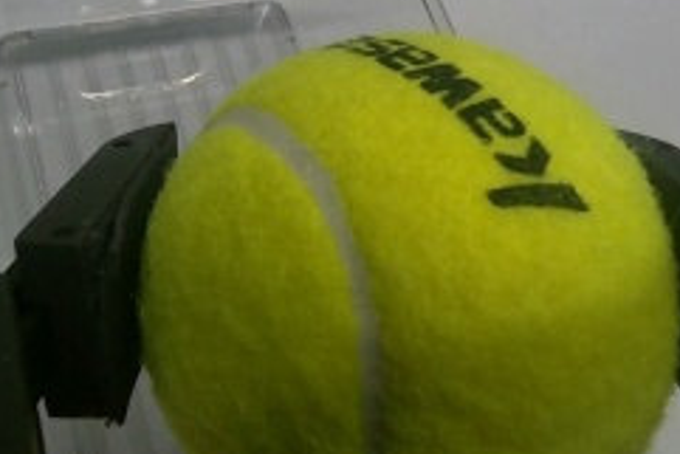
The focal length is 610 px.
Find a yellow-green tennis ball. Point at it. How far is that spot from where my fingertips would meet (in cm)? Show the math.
Where the fingertips would meet: pixel (374, 193), depth ≈ 11.2 cm
Yellow-green tennis ball: pixel (407, 305), depth ≈ 5.7 cm
Ahead = object depth - fingertip depth = 5.7 - 11.2 = -5.5 cm
Right of the fingertips ≈ -0.2 cm
Down from the fingertips ≈ 0.7 cm
Total distance = √(ahead² + right² + down²) = √((-5.5)² + (-0.2)² + 0.7²) = 5.5 cm
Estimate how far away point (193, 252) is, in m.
0.068
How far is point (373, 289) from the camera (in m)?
0.058
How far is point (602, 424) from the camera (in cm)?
6.1
